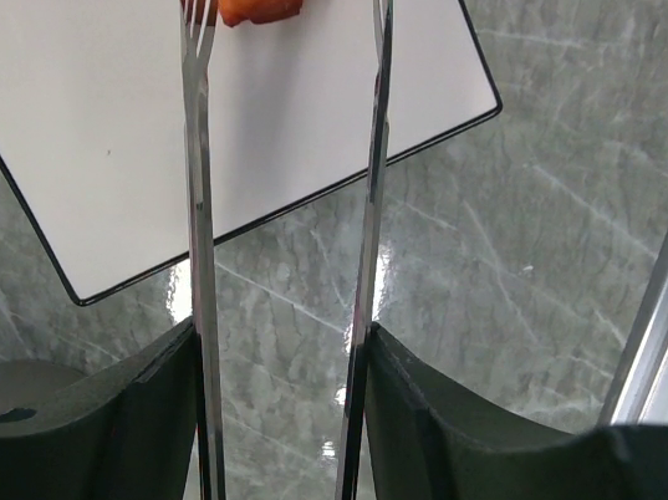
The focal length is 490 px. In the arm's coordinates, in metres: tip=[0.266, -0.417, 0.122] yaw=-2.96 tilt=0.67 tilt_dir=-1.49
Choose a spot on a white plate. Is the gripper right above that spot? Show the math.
White plate: pixel (62, 57)
Going straight down, the gripper lands at: (277, 261)
Gap right in the picture ≈ -0.092 m
Gap up in the picture ≈ 0.094 m
Picture right, in the arm's axes = (cos(yaw), sin(yaw)) = (cos(-2.96), sin(-2.96)) = (-0.984, -0.181)
Picture up, in the arm's axes = (-sin(yaw), cos(yaw)) = (0.181, -0.984)
Move = gap right × picture right + gap up × picture up = -0.092 × (-0.984, -0.181) + 0.094 × (0.181, -0.984) = (0.108, -0.076) m
New position = tip + move = (0.266, -0.417) + (0.108, -0.076) = (0.374, -0.493) m
Length of the move = √(0.108² + (-0.076)²) = 0.132 m
Lined up (within 0.02 m)? 0.132 ≥ 0.02, so no
